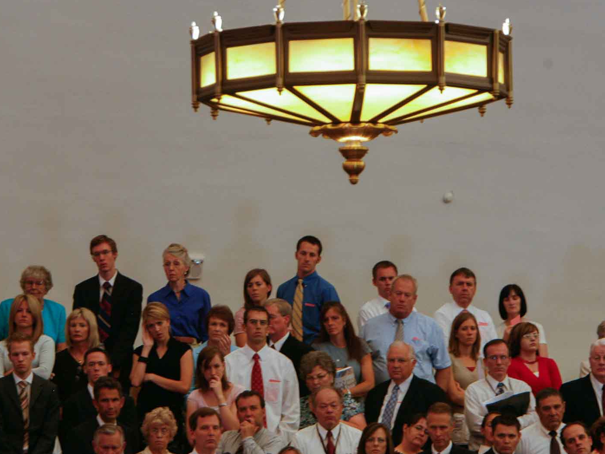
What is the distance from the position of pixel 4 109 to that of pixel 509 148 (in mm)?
4016

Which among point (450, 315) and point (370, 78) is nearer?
point (370, 78)

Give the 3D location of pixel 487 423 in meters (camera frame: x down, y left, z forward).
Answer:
(1.06, -1.00, 13.99)

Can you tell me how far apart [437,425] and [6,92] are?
589cm

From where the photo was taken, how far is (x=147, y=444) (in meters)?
13.9

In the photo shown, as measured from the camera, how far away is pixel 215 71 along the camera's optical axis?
340 inches

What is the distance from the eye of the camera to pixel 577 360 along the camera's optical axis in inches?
777

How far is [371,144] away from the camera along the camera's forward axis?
18937 millimetres

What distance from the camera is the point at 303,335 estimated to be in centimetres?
1594

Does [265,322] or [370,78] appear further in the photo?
[265,322]

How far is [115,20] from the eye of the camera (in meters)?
18.5

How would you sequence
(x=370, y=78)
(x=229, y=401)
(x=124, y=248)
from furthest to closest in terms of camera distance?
(x=124, y=248), (x=229, y=401), (x=370, y=78)

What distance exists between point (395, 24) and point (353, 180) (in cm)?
106

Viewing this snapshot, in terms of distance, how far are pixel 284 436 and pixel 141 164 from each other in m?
5.09

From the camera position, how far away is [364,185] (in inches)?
757

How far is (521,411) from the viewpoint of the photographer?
14.5 metres

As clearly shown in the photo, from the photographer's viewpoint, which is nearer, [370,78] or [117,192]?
[370,78]

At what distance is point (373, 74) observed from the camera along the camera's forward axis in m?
8.09

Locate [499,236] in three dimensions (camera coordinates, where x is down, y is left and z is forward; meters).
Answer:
(0.08, -1.50, 19.73)

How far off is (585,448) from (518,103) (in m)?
6.50

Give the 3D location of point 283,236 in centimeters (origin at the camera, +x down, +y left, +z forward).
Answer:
(7, 14, 1885)

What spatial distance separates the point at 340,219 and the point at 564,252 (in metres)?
1.98

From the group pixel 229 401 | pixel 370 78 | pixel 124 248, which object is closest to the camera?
pixel 370 78
